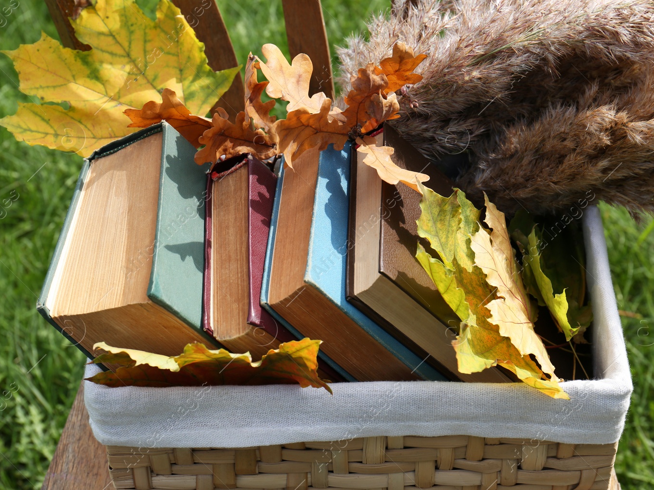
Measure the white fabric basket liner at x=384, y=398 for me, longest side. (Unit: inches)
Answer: 10.5 inches, roughly.
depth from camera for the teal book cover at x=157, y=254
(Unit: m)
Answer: I'd say 0.466 meters.
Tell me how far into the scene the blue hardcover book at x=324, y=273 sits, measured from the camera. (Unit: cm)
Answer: Depth: 46.7 centimeters.
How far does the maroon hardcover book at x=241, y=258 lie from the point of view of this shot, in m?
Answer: It's 0.504 meters away.
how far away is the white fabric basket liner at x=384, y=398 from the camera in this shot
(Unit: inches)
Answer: 18.7 inches from the camera.
